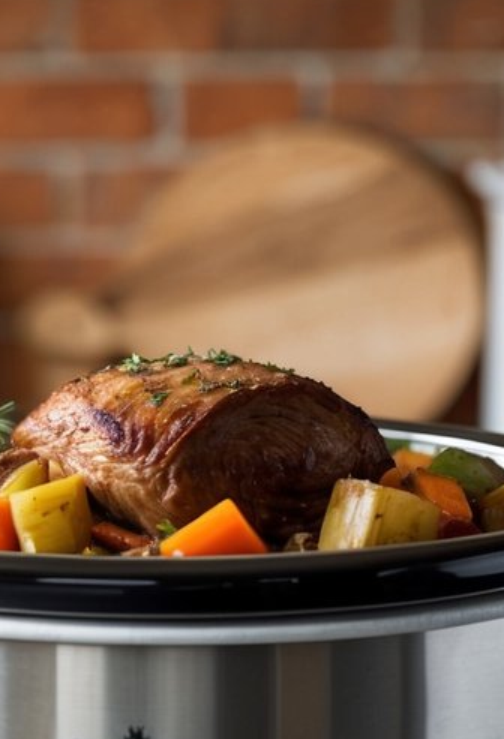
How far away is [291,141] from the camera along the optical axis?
266 cm

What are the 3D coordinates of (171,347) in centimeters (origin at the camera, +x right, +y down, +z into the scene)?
(-10, -3, 265)

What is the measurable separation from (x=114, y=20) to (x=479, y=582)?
2.01m

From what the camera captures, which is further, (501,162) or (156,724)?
(501,162)

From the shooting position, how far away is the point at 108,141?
9.00 feet

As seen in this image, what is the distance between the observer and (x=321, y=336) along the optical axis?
2614mm

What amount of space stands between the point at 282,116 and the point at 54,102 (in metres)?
0.28

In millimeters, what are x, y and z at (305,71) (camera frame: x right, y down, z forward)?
(63, -358, 2734)

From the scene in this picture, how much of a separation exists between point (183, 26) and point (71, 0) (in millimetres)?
138

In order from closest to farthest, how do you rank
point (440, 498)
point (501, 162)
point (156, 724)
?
point (156, 724)
point (440, 498)
point (501, 162)

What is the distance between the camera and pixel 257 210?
8.70 feet

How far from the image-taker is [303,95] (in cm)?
273

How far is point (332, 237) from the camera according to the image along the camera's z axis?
2632 mm

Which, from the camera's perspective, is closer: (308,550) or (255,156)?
(308,550)

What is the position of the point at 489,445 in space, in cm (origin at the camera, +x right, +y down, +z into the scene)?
(11, 4, 105)

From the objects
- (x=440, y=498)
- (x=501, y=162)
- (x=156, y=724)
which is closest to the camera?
(x=156, y=724)

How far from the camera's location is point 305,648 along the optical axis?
30.9 inches

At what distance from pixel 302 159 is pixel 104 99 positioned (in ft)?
0.86

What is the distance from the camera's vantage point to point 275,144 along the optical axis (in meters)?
2.66

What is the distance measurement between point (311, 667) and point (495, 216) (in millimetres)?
1767

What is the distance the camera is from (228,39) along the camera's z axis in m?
2.73

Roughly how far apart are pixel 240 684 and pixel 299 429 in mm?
164

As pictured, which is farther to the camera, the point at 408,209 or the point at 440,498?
the point at 408,209
